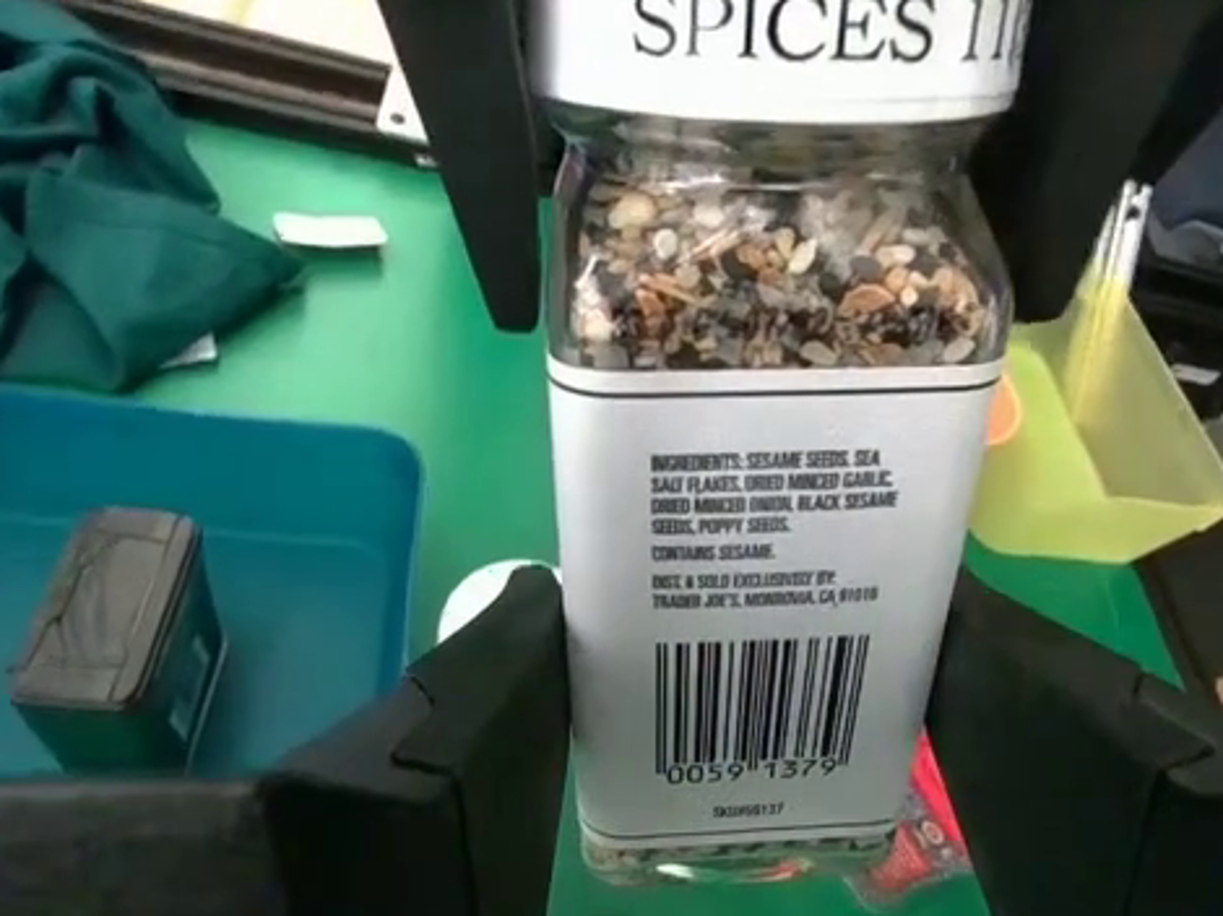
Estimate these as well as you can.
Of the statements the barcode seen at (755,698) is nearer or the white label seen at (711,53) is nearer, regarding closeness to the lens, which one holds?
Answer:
the white label is nearer
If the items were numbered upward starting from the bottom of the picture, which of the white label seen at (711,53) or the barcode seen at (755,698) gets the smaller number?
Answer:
the barcode
